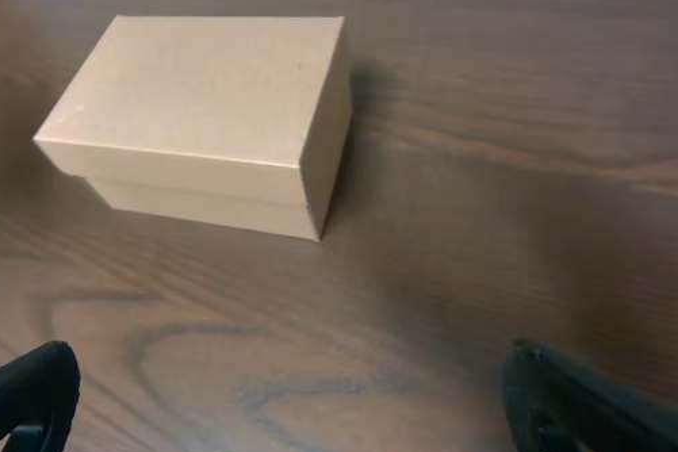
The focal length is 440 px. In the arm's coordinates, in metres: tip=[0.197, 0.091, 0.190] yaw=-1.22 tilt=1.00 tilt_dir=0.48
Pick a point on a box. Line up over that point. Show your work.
Box: pixel (198, 122)
Where the gripper would land: (355, 448)
Gap right in the picture ≈ -0.079 m
Gap up in the picture ≈ 0.178 m
Picture right, in the arm's axes = (cos(yaw), sin(yaw)) = (cos(-1.22), sin(-1.22)) = (0.344, -0.939)
Picture up, in the arm's axes = (-sin(yaw), cos(yaw)) = (0.939, 0.344)
Move = gap right × picture right + gap up × picture up = -0.079 × (0.344, -0.939) + 0.178 × (0.939, 0.344) = (0.140, 0.135) m
Goal = tip + move = (0.197, 0.091) + (0.140, 0.135) = (0.337, 0.226) m
Distance to move = √(0.140² + 0.135²) = 0.194 m
Lined up before the move (within 0.02 m)? 0.194 ≥ 0.02, so no
